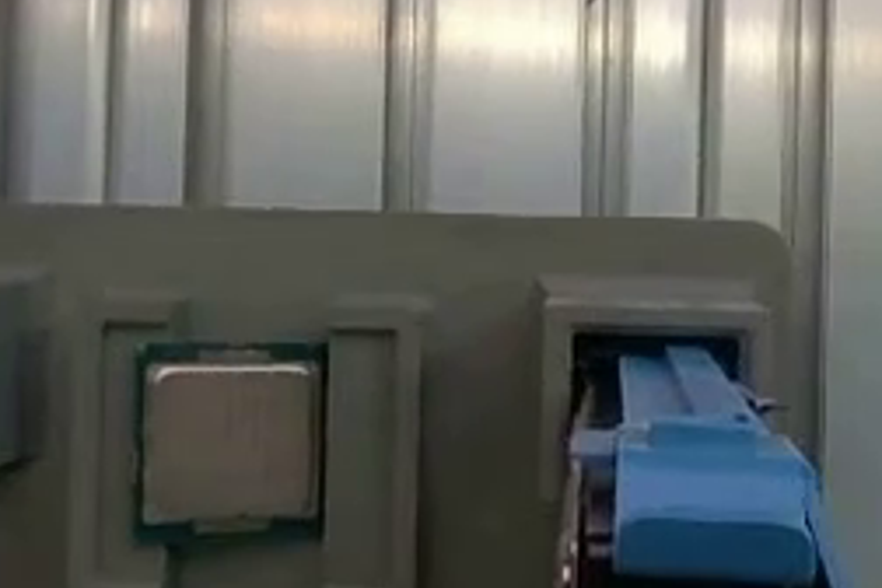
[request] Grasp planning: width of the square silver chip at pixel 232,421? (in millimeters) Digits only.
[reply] 32
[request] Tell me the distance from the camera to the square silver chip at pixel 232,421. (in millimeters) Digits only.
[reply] 258
